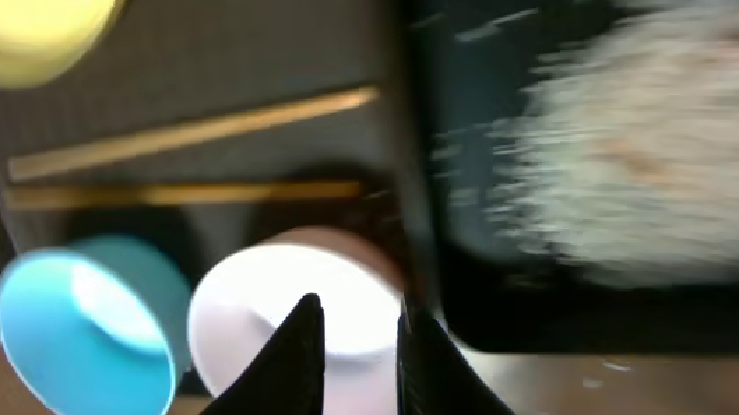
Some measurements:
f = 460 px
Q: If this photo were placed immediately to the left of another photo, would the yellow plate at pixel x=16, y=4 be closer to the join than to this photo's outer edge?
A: no
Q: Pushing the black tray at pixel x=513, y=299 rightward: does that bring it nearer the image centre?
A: no
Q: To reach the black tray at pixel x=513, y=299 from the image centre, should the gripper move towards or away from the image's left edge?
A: away from
